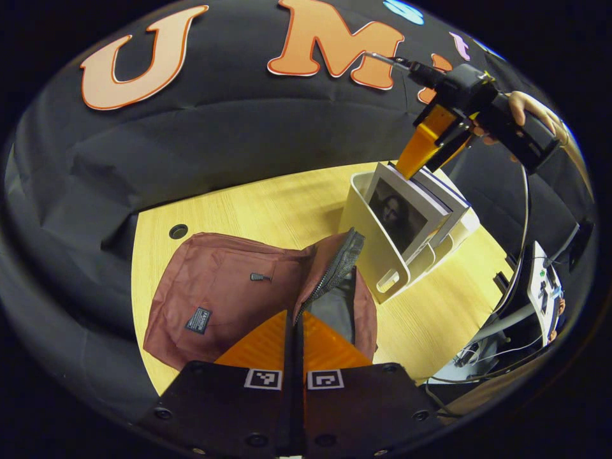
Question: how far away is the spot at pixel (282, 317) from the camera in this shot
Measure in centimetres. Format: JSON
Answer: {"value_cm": 13}

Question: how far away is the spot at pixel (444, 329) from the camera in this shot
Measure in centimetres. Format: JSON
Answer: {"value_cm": 35}

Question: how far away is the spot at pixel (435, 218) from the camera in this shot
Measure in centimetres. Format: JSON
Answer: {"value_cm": 27}

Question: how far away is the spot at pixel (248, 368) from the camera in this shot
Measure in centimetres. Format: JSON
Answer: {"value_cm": 7}

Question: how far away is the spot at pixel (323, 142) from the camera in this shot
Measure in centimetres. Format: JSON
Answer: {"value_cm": 54}

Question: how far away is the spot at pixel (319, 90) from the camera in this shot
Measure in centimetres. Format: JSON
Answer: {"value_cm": 37}

